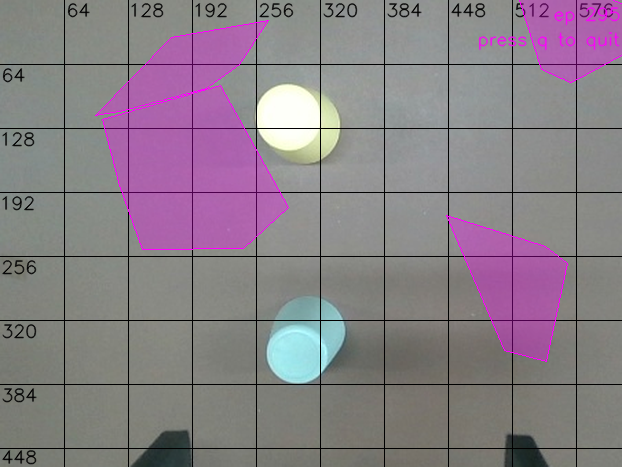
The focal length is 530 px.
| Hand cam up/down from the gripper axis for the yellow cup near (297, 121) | Up |
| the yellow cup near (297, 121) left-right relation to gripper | Left |
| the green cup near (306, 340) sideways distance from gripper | Left by 0.06 m |
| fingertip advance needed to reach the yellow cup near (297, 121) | 0.31 m |
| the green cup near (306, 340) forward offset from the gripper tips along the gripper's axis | 0.32 m |
